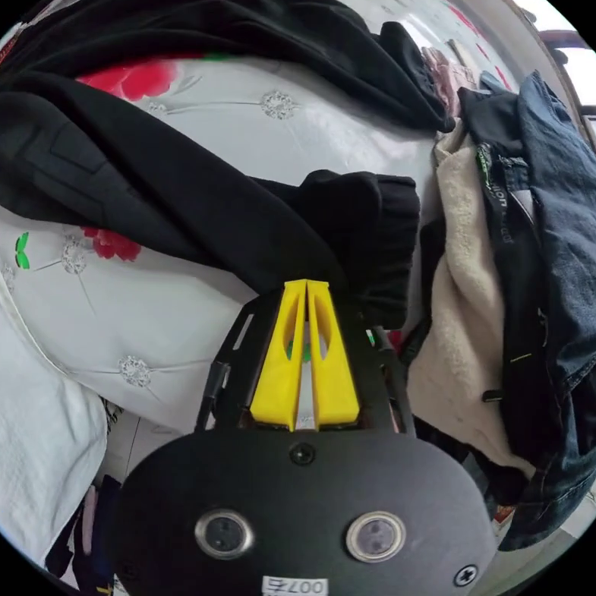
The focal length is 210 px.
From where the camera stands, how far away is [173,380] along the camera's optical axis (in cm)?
17.7

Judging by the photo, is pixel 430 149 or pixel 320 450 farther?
pixel 430 149

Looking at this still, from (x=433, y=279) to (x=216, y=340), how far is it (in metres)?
0.238

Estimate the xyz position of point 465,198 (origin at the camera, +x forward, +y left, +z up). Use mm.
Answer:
(181, -189, 108)

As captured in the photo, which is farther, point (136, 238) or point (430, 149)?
point (430, 149)

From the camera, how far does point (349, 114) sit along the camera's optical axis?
17.4 centimetres

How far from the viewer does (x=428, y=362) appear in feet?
0.666

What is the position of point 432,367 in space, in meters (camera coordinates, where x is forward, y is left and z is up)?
(0.194, -0.141, -0.073)

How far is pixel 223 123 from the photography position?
14.3cm

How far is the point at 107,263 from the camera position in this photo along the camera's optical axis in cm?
13.9

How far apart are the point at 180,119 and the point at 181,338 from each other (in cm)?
19.7

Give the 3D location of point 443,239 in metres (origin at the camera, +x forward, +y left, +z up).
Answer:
(0.206, -0.167, 0.064)

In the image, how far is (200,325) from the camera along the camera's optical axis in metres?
0.176

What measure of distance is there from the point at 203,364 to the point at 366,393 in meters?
0.165

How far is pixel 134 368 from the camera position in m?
0.163

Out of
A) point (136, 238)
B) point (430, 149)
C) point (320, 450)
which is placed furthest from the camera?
point (430, 149)

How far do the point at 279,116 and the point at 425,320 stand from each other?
291 millimetres

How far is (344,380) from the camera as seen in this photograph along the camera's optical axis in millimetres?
69

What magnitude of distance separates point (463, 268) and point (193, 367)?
0.927 feet

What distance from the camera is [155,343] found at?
0.166 m

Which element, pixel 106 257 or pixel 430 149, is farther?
pixel 430 149

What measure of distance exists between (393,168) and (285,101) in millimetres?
138

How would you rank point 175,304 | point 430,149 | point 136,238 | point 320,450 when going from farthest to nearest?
point 430,149
point 175,304
point 136,238
point 320,450
